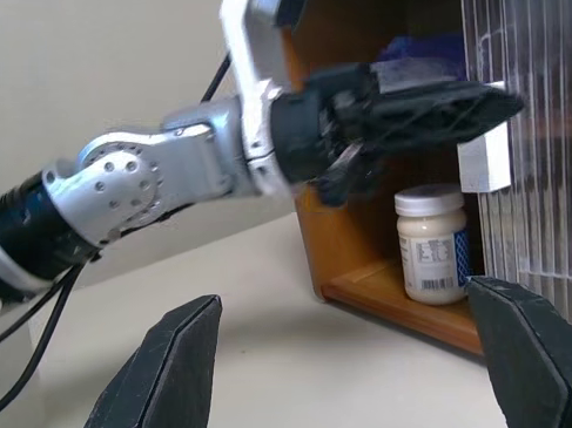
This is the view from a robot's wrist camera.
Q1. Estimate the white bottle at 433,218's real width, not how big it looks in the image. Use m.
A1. Approximately 0.054 m.

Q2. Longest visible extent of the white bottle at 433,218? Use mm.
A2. Approximately 101 mm.

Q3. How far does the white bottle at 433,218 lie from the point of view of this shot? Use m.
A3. Approximately 0.376 m.

